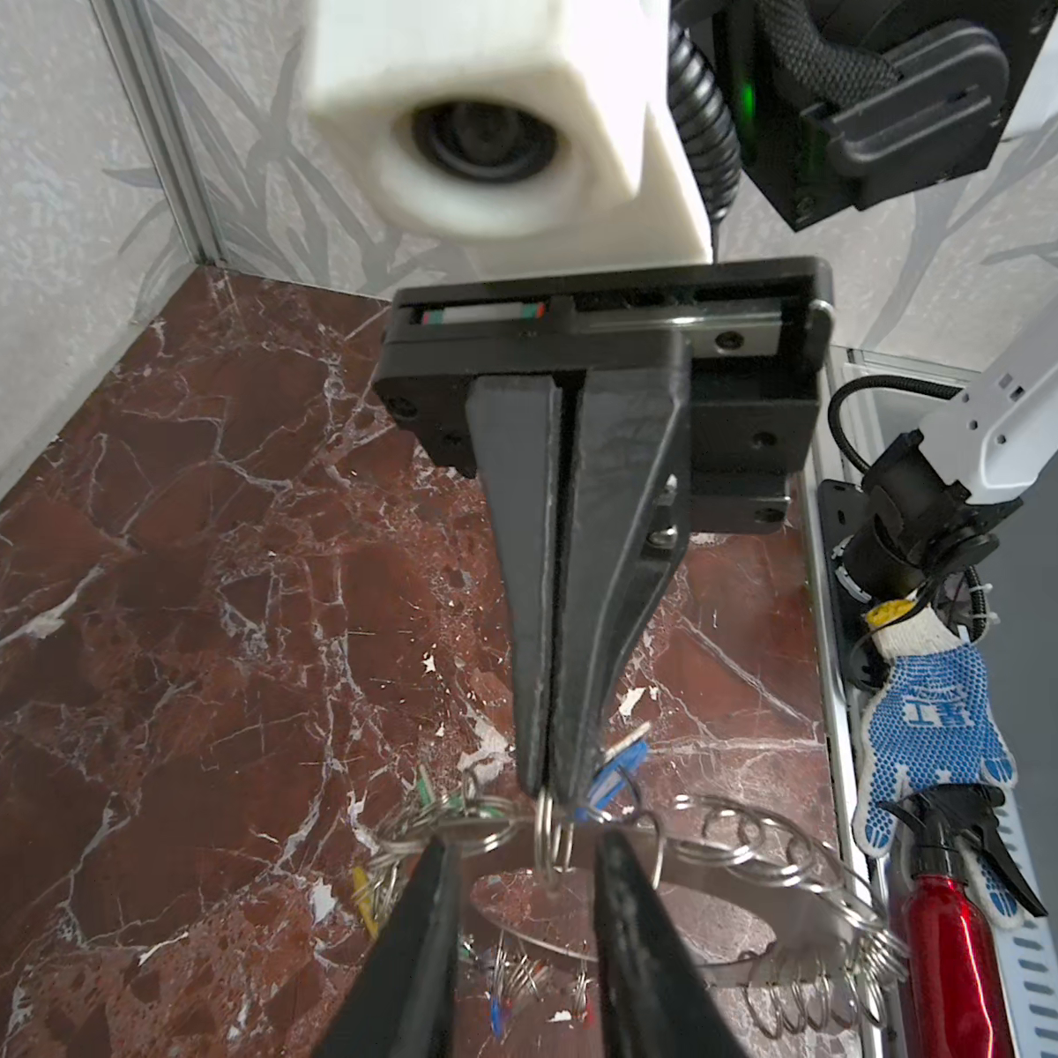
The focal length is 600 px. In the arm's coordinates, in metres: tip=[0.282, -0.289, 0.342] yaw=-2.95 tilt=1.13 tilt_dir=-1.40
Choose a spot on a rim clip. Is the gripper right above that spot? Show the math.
Rim clip: at (547, 836)
Spot straight below the gripper: (499, 983)
Gap right in the picture ≈ 0.006 m
Gap up in the picture ≈ 0.009 m
Picture right, in the arm's axes = (cos(yaw), sin(yaw)) = (cos(-2.95), sin(-2.95)) = (-0.982, -0.190)
Picture up, in the arm's axes = (-sin(yaw), cos(yaw)) = (0.190, -0.982)
Move = gap right × picture right + gap up × picture up = 0.006 × (-0.982, -0.190) + 0.009 × (0.190, -0.982) = (-0.004, -0.010) m
Goal = tip + move = (0.282, -0.289) + (-0.004, -0.010) = (0.278, -0.299) m
Length of the move = √((-0.004)² + (-0.010)²) = 0.011 m
Lined up (within 0.02 m)? 0.011 < 0.02, so yes
